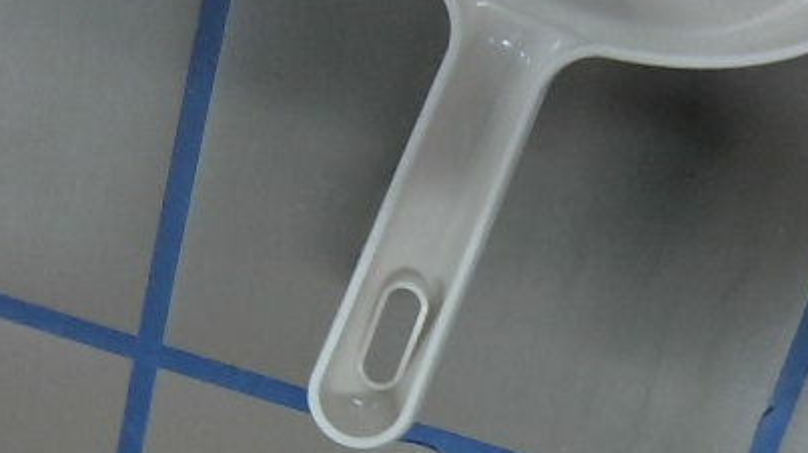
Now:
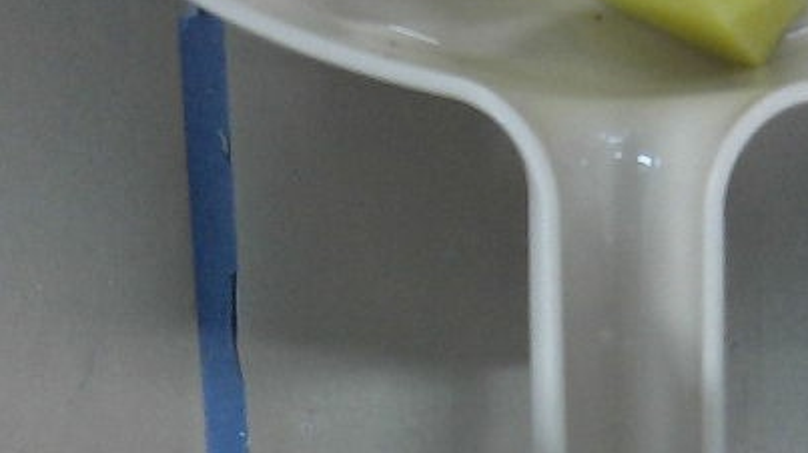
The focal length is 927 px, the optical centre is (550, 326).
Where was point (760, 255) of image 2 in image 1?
out of view
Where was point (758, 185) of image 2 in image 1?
out of view
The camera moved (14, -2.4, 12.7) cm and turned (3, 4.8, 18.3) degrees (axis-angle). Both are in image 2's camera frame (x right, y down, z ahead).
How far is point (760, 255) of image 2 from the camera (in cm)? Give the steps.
Same point in image 1: out of view, so can't triangulate
Estimated depth ≈ 23.0 cm
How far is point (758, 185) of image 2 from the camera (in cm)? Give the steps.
Same point in image 1: out of view, so can't triangulate
Estimated depth ≈ 22.9 cm
